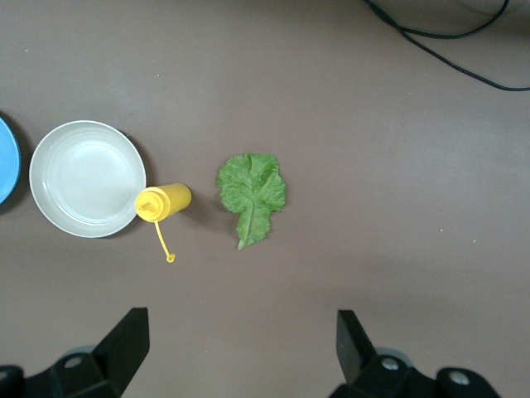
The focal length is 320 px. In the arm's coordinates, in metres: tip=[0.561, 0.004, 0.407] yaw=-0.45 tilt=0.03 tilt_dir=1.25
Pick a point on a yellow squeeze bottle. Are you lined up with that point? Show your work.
Yellow squeeze bottle: pixel (157, 202)
Going straight down, the gripper lands at: (259, 216)
Gap right in the picture ~ -0.132 m
Gap up in the picture ~ 0.036 m
Picture right, in the arm's axes = (cos(yaw), sin(yaw)) = (cos(-0.45), sin(-0.45)) = (0.900, -0.435)
Picture up, in the arm's axes = (-sin(yaw), cos(yaw)) = (0.435, 0.900)
Move = gap right * picture right + gap up * picture up = -0.132 * (0.900, -0.435) + 0.036 * (0.435, 0.900) = (-0.103, 0.090) m
Goal = tip + move = (0.561, 0.004) + (-0.103, 0.090) = (0.458, 0.094) m
Length of the move = sqrt((-0.103)**2 + 0.090**2) = 0.137 m
Lined up (within 0.02 m)? 0.137 >= 0.02, so no
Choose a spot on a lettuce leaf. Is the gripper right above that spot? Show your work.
Lettuce leaf: pixel (251, 184)
Going straight down, the gripper lands at: (259, 216)
Gap right in the picture ~ -0.014 m
Gap up in the picture ~ 0.054 m
Picture right, in the arm's axes = (cos(yaw), sin(yaw)) = (cos(-0.45), sin(-0.45)) = (0.900, -0.435)
Picture up, in the arm's axes = (-sin(yaw), cos(yaw)) = (0.435, 0.900)
Move = gap right * picture right + gap up * picture up = -0.014 * (0.900, -0.435) + 0.054 * (0.435, 0.900) = (0.011, 0.055) m
Goal = tip + move = (0.561, 0.004) + (0.011, 0.055) = (0.572, 0.059) m
Length of the move = sqrt(0.011**2 + 0.055**2) = 0.056 m
Lined up (within 0.02 m)? 0.056 >= 0.02, so no
